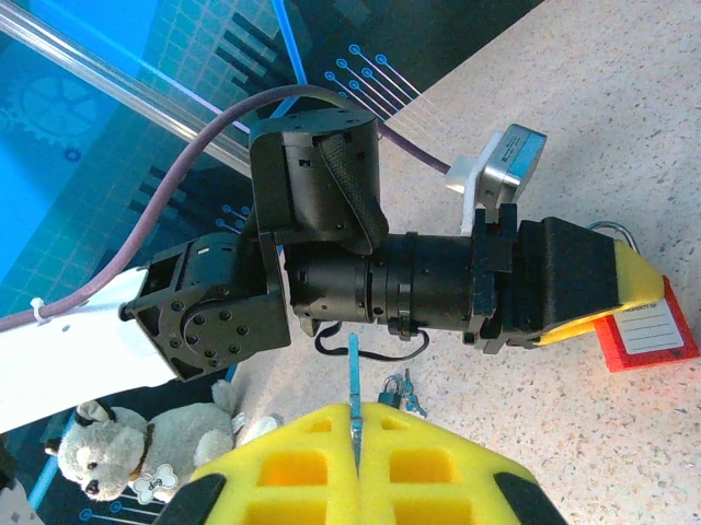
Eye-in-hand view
Input: Looking at this photo, what's the depth of the small blue padlock at (x=392, y=389)?
Output: 41.2 cm
Input: What's the z-distance of the red padlock at (x=648, y=334) from the camera?
Output: 22.8 cm
Input: From where this photo was taken, how far away is the spot at (x=15, y=273)?
Output: 71.3 cm
Input: At what distance from the camera does the spot at (x=385, y=251) appear?
Output: 23.6 cm
Input: How far apart are the red padlock at (x=648, y=334) and the small blue padlock at (x=392, y=389) in real space, point to point?
Output: 23.5 cm
